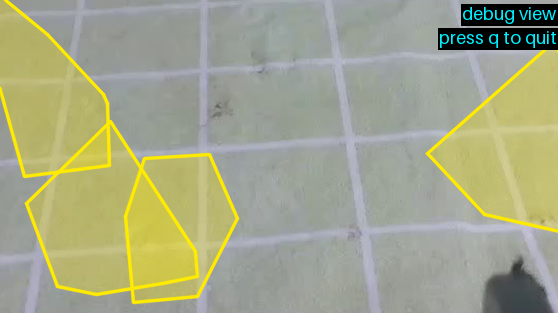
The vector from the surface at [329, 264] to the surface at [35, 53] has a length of 151 millimetres.
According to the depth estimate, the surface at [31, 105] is 337 millimetres from the camera.
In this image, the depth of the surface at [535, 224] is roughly 290 millimetres.
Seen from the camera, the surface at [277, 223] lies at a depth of 294 millimetres.
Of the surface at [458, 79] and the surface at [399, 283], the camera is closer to the surface at [399, 283].
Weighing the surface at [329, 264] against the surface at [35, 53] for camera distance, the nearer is the surface at [329, 264].
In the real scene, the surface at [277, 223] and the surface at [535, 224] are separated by 79 millimetres, point to point.
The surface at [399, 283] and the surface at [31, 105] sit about 149 millimetres from each other.
